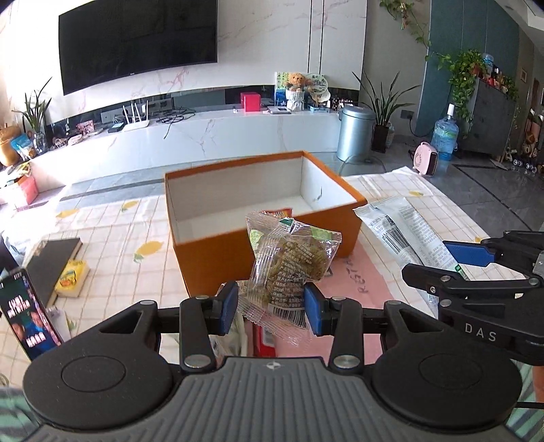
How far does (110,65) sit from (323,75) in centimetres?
157.6

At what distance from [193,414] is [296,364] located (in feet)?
0.099

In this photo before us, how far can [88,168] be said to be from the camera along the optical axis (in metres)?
1.447

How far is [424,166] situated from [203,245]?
1861mm

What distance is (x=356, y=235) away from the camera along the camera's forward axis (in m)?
0.413

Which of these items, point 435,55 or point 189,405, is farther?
point 435,55

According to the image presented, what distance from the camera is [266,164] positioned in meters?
0.497

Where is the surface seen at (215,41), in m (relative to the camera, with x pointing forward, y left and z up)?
(1.295, 0.378, 1.213)

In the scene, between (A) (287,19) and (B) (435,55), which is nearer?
(A) (287,19)

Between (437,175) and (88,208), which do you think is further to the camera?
(437,175)

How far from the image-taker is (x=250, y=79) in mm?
1618

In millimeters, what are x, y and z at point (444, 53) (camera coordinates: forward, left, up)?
(1592, -1674, 1710)

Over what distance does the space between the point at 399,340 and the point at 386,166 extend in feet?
6.358

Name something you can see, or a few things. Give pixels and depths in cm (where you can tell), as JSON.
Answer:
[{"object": "dark book", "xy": [54, 265]}, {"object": "metal bin", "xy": [355, 131], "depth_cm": 157.1}, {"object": "open orange box", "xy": [211, 258], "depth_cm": 31.2}, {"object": "phone", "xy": [27, 320]}, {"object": "yellow packet", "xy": [71, 279], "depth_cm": 33.1}]

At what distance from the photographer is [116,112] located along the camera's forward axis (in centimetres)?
147.4

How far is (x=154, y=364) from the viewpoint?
2.16 inches

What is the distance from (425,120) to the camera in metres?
2.119

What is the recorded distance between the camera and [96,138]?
1.364m
